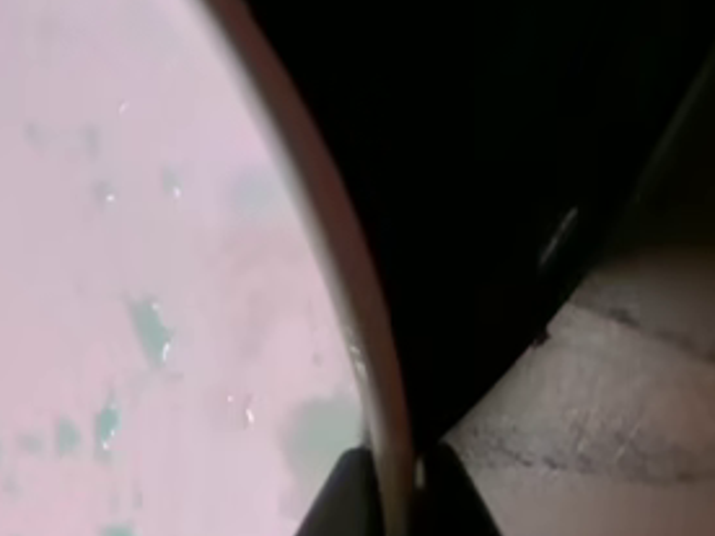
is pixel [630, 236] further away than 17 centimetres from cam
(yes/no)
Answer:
no
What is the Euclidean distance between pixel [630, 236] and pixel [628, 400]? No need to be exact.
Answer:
2 centimetres
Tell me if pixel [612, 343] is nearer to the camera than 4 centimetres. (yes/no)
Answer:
no
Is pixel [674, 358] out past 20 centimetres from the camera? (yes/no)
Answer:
no
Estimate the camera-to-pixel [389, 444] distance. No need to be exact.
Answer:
9 centimetres
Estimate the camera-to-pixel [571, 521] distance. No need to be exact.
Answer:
12 centimetres
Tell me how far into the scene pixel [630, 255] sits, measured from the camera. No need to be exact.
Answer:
10 centimetres
